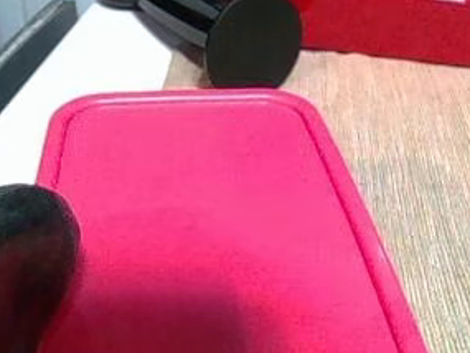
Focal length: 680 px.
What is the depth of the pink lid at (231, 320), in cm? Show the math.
Real size ≈ 5.8 cm
Endpoints: (55, 320), (414, 320)
Size in the image = 414 − 55 = 359 px
Depth = focal length × real size / size in the image = 680 × 5.8 / 359 = 11.0 cm
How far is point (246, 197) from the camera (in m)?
0.134
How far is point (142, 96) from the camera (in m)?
0.160
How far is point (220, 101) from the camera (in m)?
0.161
